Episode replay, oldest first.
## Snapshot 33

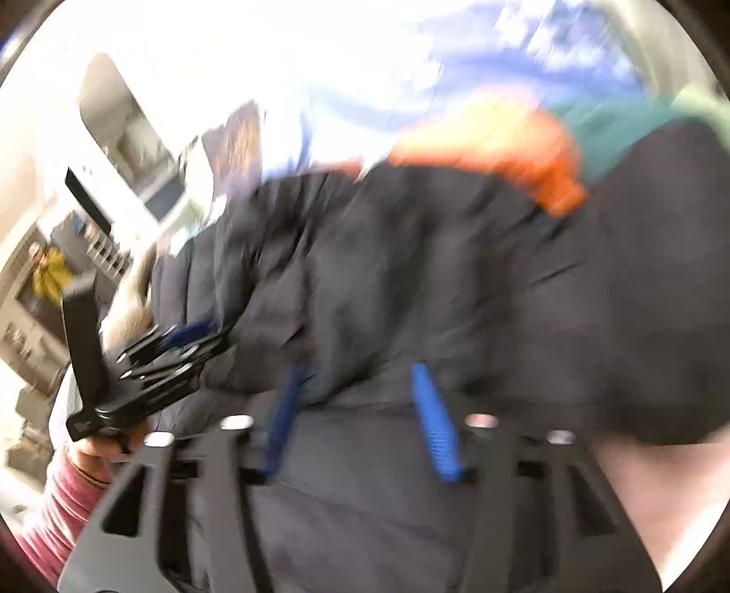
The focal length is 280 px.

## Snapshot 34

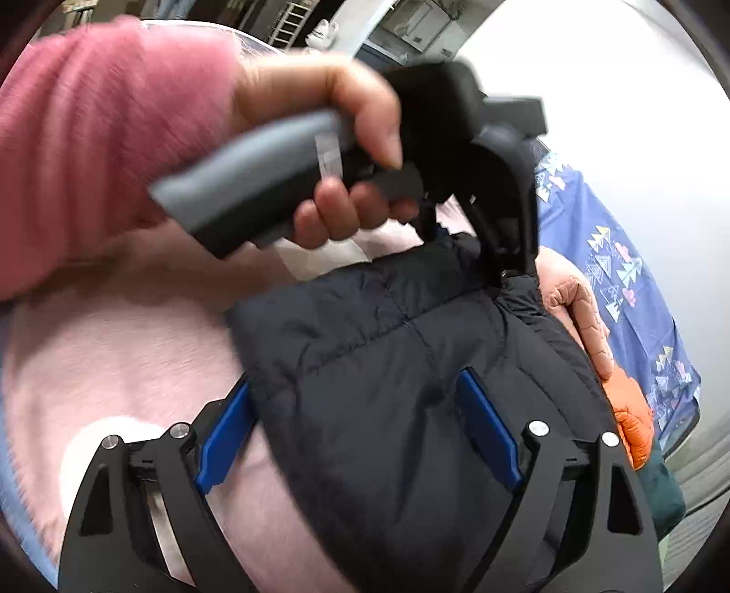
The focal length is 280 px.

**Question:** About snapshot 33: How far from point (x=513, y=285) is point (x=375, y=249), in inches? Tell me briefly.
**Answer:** My estimate is 4.4 inches.

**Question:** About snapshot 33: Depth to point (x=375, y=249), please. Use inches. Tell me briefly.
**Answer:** It's about 9.0 inches away.

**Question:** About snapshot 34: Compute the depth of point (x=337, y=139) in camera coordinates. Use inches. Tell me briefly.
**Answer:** Depth: 3.6 inches.

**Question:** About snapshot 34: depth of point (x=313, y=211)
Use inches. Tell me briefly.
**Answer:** Approximately 4.0 inches.

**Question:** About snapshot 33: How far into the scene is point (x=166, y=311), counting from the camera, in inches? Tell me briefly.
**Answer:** Somewhere near 12.2 inches.

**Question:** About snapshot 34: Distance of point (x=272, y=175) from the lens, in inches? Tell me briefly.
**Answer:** Looks like 3.3 inches.

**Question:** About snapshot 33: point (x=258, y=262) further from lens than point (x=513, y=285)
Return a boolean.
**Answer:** true

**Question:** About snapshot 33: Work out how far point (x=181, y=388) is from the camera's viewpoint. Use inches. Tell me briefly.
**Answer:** It's 7.0 inches away.

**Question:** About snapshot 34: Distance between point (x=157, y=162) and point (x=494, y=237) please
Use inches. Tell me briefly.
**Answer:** Somewhere around 6.4 inches.

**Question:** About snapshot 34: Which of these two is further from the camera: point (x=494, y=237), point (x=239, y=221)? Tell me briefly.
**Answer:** Point (x=494, y=237) sits farther back.

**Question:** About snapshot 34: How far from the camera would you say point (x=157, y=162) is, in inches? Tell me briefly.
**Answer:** Looks like 2.5 inches.

